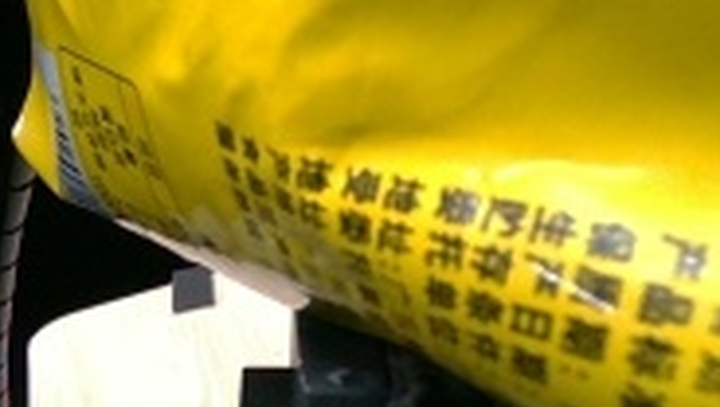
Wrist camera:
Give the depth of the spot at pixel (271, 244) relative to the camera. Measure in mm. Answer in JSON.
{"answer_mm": 91}

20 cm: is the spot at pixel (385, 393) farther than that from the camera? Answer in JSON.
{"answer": false}

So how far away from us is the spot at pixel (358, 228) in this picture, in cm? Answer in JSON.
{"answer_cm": 7.9}

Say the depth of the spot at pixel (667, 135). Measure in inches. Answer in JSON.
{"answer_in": 2.6}

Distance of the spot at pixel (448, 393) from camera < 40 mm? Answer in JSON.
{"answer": false}

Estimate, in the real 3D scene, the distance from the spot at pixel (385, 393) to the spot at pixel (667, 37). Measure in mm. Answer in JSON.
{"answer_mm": 39}

